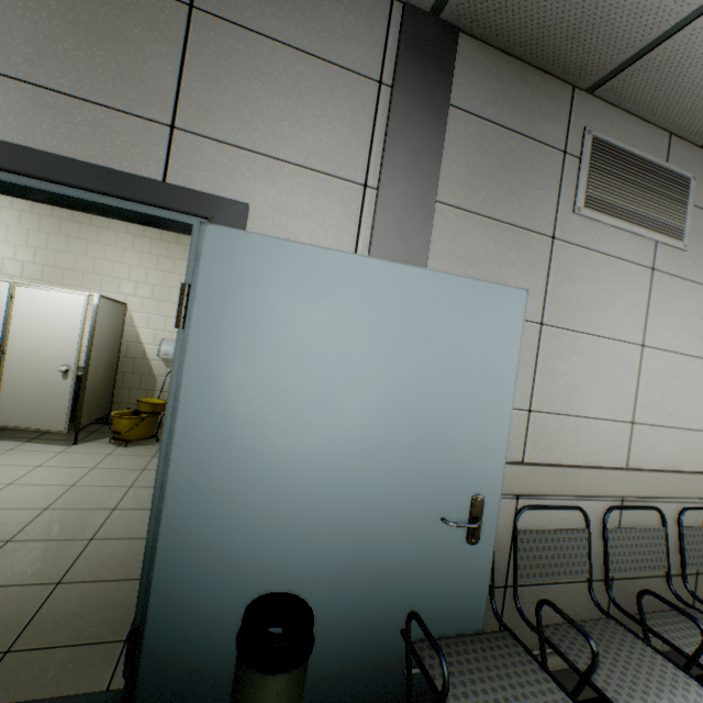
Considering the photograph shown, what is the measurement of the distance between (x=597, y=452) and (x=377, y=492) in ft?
4.90

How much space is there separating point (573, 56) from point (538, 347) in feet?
4.88

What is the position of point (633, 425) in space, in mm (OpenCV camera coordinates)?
(1763, 464, 2199)

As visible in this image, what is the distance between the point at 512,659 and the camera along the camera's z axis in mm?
1469

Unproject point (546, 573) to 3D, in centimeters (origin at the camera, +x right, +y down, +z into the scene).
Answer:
(104, 119, 188)

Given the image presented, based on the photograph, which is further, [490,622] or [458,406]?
[490,622]

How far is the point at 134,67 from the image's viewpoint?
1338mm

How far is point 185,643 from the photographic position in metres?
1.35

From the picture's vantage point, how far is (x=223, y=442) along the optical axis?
4.48 ft

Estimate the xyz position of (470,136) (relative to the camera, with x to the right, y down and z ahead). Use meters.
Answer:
(0.61, -1.09, 1.79)

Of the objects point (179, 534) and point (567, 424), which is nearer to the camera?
point (179, 534)

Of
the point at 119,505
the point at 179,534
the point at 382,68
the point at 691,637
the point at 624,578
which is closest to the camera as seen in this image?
the point at 179,534

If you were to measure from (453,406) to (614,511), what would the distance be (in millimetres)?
1505

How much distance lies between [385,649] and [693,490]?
229cm

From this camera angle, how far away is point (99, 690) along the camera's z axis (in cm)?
156

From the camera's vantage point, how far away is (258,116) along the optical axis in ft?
4.85

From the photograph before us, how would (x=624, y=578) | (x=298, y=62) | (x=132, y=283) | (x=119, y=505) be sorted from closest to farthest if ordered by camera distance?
(x=298, y=62) → (x=624, y=578) → (x=119, y=505) → (x=132, y=283)

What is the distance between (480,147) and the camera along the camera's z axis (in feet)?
5.93

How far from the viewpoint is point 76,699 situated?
1.49 meters

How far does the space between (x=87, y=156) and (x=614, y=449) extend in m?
3.03

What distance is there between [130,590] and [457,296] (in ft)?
8.53

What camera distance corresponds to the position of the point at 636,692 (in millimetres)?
1392

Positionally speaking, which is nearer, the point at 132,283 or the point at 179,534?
the point at 179,534
